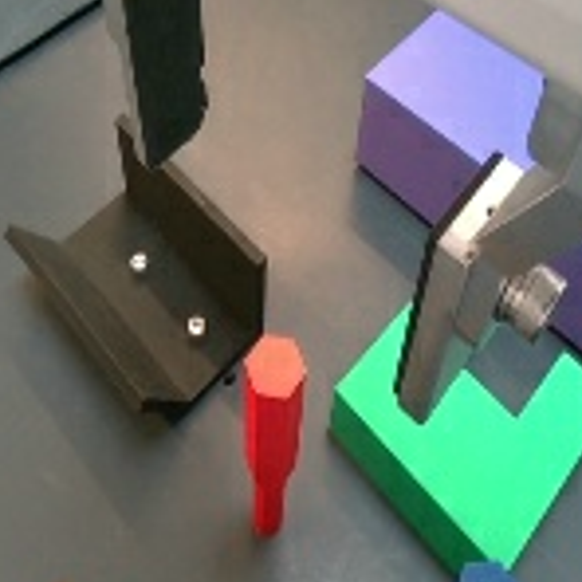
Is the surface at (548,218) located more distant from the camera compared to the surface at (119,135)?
No.
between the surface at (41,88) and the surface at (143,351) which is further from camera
surface at (41,88)
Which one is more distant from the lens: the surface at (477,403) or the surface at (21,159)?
surface at (21,159)
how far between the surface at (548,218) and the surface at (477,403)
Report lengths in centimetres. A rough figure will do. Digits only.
22
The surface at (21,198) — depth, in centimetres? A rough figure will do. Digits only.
40
